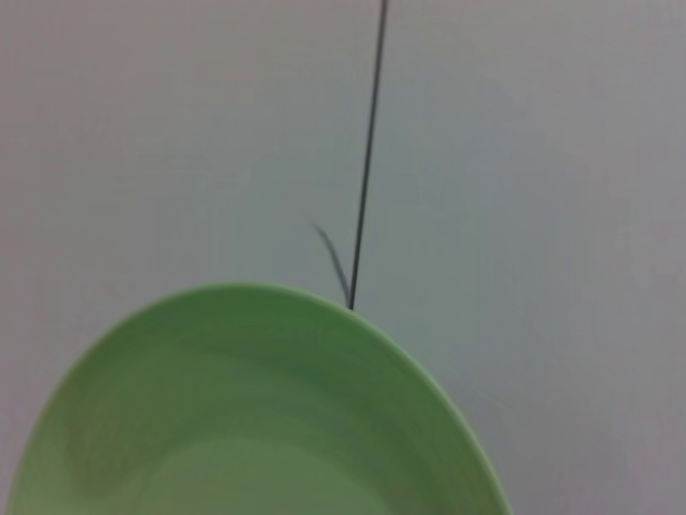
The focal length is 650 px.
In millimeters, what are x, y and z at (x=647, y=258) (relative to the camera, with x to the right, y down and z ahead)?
(195, -1, 429)

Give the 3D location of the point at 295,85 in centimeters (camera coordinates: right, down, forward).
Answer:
(-4.3, -13.4, 50.4)

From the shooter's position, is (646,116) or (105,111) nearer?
(646,116)

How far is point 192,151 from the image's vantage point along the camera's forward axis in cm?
52.5

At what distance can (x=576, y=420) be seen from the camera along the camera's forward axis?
0.436 metres

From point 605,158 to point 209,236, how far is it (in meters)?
0.298

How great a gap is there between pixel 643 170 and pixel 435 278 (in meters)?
0.155

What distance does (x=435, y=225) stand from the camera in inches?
18.52

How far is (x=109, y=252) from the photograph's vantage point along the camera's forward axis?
54.3cm

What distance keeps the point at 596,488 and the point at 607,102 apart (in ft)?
0.838

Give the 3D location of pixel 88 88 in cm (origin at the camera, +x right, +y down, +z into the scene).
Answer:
(-21.9, -14.3, 54.8)

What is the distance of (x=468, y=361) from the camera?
45.7cm

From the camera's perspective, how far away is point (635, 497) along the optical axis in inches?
16.53

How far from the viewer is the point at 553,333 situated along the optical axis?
444 millimetres

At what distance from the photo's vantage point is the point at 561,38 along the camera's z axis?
1.480 feet

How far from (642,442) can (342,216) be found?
0.255 m

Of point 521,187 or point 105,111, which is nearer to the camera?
point 521,187

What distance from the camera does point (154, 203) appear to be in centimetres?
53.3

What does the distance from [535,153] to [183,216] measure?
0.275 meters

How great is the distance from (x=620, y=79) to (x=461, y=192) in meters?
0.127
